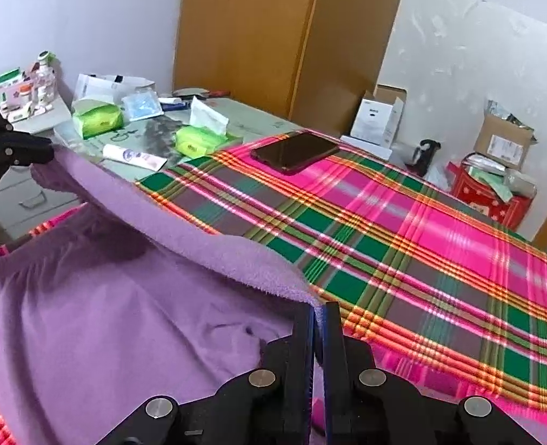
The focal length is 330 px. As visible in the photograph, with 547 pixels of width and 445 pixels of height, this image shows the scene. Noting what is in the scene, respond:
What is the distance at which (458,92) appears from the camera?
1130 mm

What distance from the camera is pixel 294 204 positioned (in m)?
0.424

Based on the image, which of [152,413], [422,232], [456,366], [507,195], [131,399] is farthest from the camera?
[507,195]

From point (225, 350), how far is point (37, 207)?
3.420ft

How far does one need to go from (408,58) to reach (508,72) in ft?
1.461

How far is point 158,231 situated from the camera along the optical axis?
188mm

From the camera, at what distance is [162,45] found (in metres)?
1.405

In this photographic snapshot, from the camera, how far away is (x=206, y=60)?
1297mm

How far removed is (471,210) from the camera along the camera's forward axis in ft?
1.590

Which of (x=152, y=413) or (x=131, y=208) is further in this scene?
(x=131, y=208)

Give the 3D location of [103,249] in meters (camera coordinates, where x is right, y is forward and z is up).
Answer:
(-0.171, 0.301, -0.026)

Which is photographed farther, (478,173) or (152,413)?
(478,173)

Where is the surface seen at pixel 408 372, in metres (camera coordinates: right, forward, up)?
(0.112, 0.247, -0.130)

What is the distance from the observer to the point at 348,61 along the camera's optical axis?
1.159 meters

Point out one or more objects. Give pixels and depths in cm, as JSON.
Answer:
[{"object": "red box", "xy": [487, 190], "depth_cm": 93.0}, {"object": "tube", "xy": [133, 157], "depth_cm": 68.2}, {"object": "white carton", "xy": [379, 118], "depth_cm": 129.5}, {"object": "dark phone", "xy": [294, 151], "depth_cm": 52.9}]

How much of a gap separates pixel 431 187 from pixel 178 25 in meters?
1.441

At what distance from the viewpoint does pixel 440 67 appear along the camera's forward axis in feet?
3.743

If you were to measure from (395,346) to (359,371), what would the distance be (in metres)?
0.218
